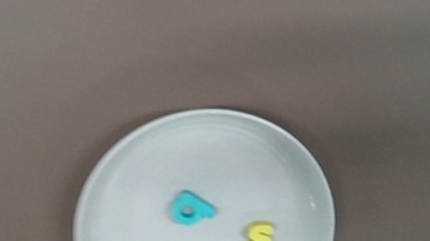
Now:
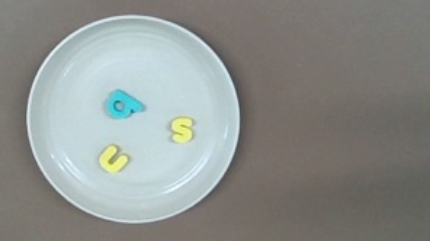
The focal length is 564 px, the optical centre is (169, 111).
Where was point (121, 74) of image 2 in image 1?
[191, 173]
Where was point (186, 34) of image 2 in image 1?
[280, 132]
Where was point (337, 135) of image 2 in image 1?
out of view
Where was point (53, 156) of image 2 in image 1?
out of view
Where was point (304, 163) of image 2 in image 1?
out of view
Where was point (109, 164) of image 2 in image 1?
out of view
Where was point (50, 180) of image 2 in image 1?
out of view
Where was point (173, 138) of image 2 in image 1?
out of view
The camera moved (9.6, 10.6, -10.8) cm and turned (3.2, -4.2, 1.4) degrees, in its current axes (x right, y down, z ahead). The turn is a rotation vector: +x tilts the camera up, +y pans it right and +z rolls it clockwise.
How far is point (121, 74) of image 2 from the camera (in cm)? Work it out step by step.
In image 1: (191, 173)
Lens distortion: small
With the camera's turn undone = (191, 173) rotated by (-3.2, 4.2, -1.4) degrees = (235, 204)
Disparity in y = 204 - 74 = 130 px
Pixels from centre = 204 - 111 = 93 px
Depth = (focal length * move down - pixels from centre * move ahead) / disparity = (564 * 10.6 - 93 * (-10.8)) / 130 = (5978.4 - (-1004.4)) / 130 = 6982.8 / 130 = 53.7 cm
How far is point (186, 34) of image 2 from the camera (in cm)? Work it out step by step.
In image 1: (280, 132)
Lens distortion: small
With the camera's turn undone = (280, 132) rotated by (-3.2, 4.2, -1.4) degrees = (325, 161)
Disparity in x = 325 - 186 = 139 px
Pixels from centre = 325 - 169 = 156 px
Depth = (focal length * move right - pixels from centre * move ahead) / disparity = (564 * 9.6 - 156 * (-10.8)) / 139 = (5414.4 - (-1684.8)) / 139 = 7099.2 / 139 = 51.1 cm
